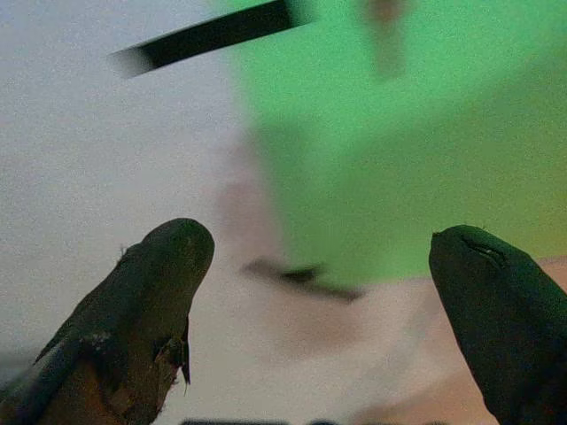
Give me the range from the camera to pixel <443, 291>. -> 3.6in
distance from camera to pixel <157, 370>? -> 2.8in
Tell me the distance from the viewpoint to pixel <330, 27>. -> 8.3in
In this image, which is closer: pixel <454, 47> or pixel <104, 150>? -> pixel <454, 47>
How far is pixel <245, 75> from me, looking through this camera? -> 8.9in
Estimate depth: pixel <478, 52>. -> 8.7in
